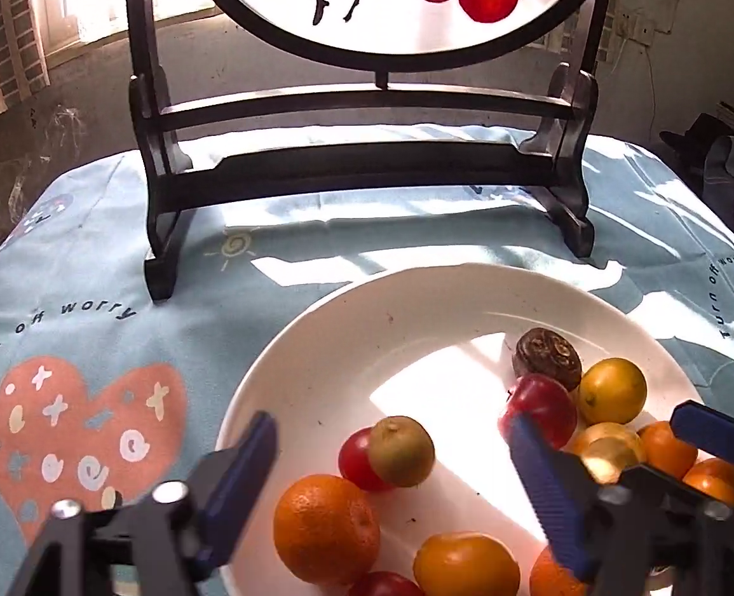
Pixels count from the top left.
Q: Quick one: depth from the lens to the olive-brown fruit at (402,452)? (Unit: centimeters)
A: It's 14.0 centimeters away.
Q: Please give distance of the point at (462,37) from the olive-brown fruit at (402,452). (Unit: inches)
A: Around 10.2 inches, point to point.
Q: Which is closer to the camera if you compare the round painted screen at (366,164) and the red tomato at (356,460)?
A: Should be the red tomato.
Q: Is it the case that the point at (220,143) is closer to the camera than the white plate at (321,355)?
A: No
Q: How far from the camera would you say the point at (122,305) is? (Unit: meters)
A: It's about 0.240 meters away.
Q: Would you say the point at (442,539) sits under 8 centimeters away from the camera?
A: No
